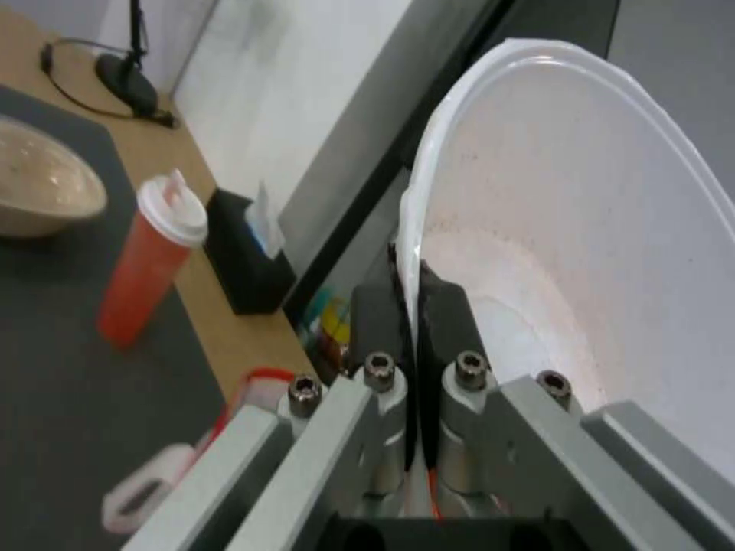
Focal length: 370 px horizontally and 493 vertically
* **point (367, 42) range from camera:** 85.0 cm
* **point (591, 81) camera depth:** 16.5 cm
* **foreground pick, point (464, 174) vs point (369, 319):** point (369, 319)
* **3D distance between point (369, 319) and point (383, 87):** 87.8 cm
* **distance from camera to point (454, 449):** 8.8 cm
* **3D dist point (464, 174) to point (652, 382):** 13.0 cm
* **nearest pick (point (383, 87), point (652, 382)):** point (652, 382)
* **point (367, 42) → point (454, 449) length:** 87.6 cm
